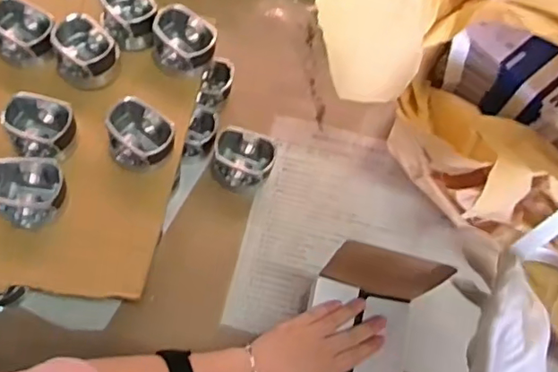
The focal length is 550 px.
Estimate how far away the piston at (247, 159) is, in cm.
69.3
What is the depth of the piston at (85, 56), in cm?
66.0
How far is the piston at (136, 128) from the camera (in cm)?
62.1
